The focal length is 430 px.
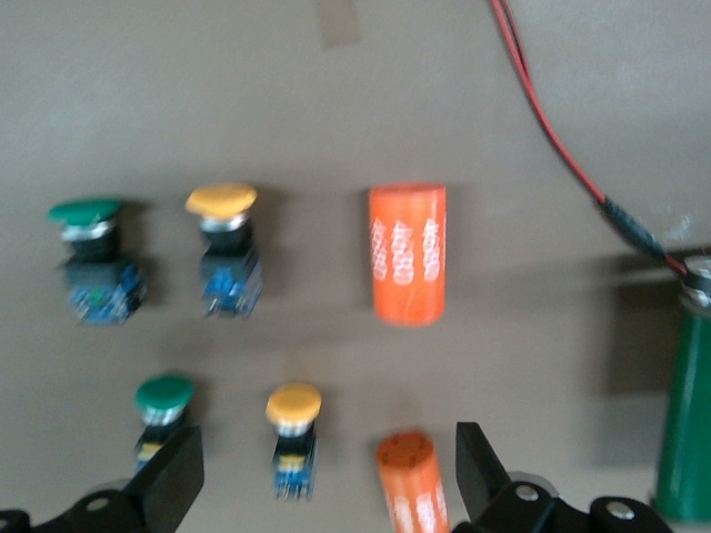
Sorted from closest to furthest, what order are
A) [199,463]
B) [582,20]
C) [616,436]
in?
[199,463] < [582,20] < [616,436]

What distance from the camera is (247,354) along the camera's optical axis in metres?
0.323

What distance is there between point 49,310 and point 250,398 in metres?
0.160

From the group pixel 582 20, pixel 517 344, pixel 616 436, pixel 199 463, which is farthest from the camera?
pixel 616 436

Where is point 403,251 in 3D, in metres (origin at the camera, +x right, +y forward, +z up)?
(0.026, 0.248, 0.011)

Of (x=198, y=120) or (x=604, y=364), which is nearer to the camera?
(x=198, y=120)

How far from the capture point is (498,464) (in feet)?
0.394

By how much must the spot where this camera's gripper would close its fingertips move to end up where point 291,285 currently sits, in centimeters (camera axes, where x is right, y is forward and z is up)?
(-3.7, 14.0, 5.2)

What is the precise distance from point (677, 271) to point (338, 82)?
259 mm

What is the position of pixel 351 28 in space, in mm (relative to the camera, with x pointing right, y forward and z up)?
(-4, 249, 141)

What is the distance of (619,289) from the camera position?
0.299 m

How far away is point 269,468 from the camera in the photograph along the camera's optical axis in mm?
357

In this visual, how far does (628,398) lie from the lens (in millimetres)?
328

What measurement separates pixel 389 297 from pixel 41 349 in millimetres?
269

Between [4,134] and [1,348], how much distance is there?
16.0 cm

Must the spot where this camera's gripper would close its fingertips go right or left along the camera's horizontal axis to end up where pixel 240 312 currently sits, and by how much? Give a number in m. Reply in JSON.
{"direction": "left", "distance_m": 0.066}

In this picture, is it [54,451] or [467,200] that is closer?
[467,200]

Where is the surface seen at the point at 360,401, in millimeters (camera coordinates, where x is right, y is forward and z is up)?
(1, 335, -101)

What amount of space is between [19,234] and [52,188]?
0.147 feet

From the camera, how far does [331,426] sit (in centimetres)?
34.3

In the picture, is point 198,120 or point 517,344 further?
point 517,344

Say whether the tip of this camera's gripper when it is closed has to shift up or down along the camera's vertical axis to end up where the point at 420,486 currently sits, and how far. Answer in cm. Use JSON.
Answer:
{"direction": "down", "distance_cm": 9.3}

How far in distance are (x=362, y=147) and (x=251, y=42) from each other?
0.089m

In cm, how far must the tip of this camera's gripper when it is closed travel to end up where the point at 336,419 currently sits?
18.5

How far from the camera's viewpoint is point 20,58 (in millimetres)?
257

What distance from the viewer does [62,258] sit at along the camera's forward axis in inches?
11.81

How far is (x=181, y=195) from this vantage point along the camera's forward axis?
285mm
